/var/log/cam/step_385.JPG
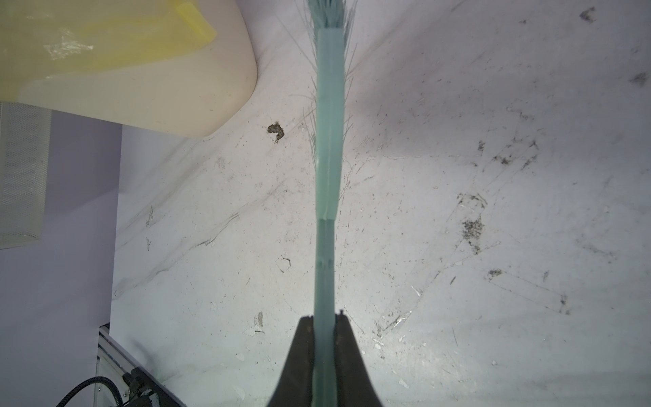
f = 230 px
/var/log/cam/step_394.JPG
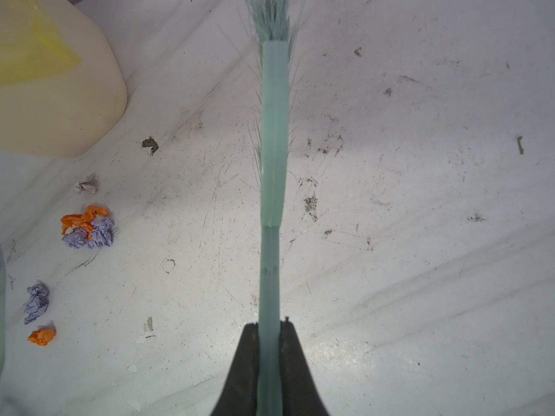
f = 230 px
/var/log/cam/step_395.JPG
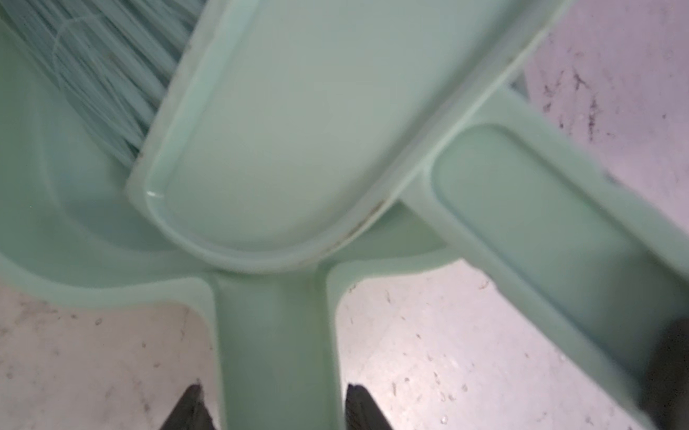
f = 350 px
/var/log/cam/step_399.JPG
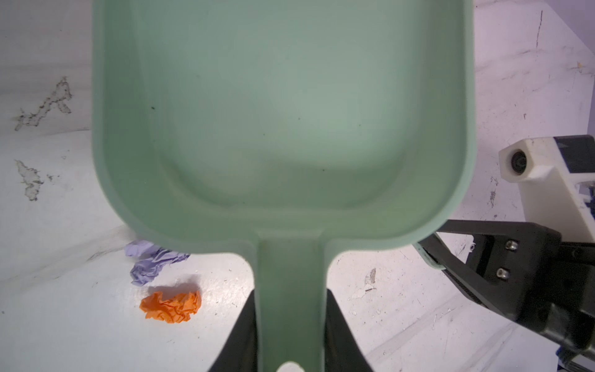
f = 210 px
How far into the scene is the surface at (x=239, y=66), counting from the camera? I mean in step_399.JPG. 3.7 inches
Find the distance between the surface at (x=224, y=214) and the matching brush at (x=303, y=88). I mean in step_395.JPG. 1.2 inches
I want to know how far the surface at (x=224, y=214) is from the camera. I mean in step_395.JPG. 2.9 inches
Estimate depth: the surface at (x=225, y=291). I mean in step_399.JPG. 8.2 inches
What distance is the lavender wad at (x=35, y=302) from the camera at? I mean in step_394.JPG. 14.7 inches
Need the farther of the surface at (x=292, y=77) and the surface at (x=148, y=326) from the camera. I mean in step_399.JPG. The surface at (x=148, y=326)
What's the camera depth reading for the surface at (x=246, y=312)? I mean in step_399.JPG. 3.1 inches
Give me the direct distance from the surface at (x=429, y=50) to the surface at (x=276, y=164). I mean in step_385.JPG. 8.4 inches
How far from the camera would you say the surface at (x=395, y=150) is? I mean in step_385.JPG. 9.2 inches
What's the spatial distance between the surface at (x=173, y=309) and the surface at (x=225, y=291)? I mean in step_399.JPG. 1.8 inches
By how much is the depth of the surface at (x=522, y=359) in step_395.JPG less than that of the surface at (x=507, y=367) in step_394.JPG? 3.3 inches
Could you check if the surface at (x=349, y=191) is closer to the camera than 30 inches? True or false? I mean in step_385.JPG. True
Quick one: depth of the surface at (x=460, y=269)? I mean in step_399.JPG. 6.5 inches
